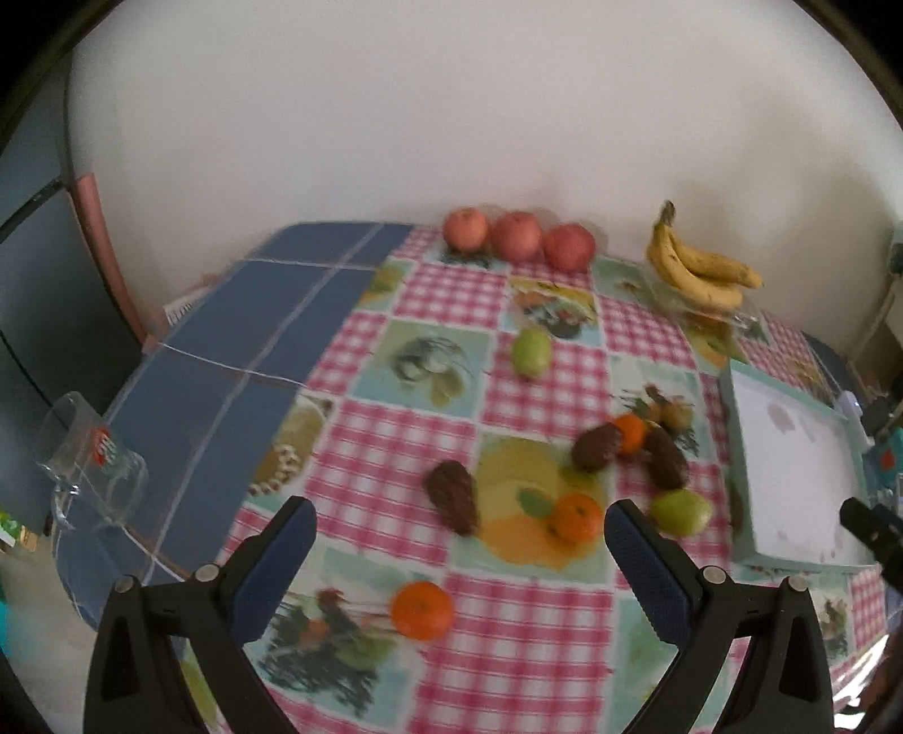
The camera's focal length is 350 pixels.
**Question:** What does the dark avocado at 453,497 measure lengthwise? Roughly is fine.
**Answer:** 54mm

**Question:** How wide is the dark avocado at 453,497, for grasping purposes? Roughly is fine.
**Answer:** 31mm

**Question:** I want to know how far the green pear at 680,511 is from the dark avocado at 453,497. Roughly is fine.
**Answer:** 170mm

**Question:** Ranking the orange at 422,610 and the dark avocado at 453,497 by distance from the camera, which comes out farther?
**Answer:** the dark avocado

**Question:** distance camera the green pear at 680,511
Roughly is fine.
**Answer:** 208mm

